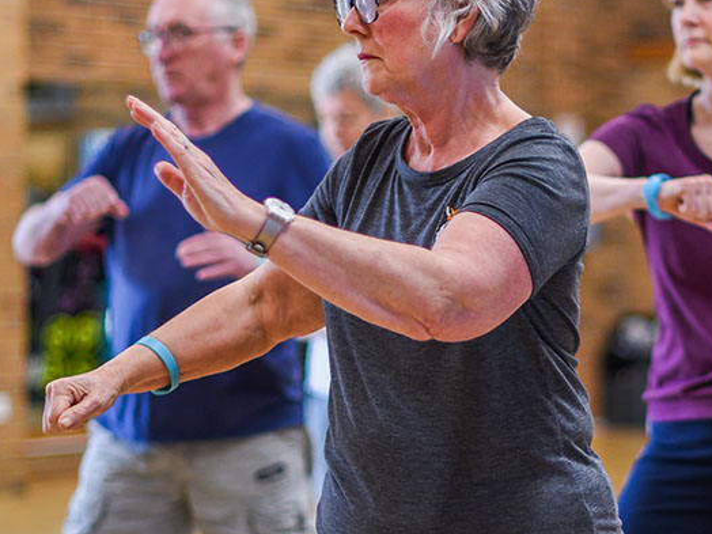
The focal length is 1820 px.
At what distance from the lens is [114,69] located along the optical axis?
33.9 feet

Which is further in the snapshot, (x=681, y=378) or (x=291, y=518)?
(x=291, y=518)

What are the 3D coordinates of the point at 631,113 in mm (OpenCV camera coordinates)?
(522, -291, 3421)

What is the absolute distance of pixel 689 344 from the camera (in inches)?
125

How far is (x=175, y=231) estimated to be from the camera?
394 cm

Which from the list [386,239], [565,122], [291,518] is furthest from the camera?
[565,122]

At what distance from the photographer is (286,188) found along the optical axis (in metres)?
4.00

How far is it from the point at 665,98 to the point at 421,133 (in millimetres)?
11050

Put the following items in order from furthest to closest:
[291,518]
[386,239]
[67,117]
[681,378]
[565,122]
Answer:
[565,122]
[67,117]
[291,518]
[681,378]
[386,239]

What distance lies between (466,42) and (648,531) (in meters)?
1.22

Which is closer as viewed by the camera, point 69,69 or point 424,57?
point 424,57

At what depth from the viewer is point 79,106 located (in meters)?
9.84

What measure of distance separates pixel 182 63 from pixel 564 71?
8.97 meters

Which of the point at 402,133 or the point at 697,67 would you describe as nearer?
the point at 402,133

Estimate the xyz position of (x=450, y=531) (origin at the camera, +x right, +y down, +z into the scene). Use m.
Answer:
(0.11, 0.31, 2.12)

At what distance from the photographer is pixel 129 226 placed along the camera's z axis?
3981mm

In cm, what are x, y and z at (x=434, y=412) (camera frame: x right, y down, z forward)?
(9, 17, 212)

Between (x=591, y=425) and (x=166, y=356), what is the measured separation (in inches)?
21.4

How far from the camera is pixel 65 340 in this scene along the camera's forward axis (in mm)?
9780

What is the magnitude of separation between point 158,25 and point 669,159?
1.36 m

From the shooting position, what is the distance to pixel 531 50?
12.6 metres

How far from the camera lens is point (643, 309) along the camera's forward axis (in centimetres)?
1309

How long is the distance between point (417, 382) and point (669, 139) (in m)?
1.32
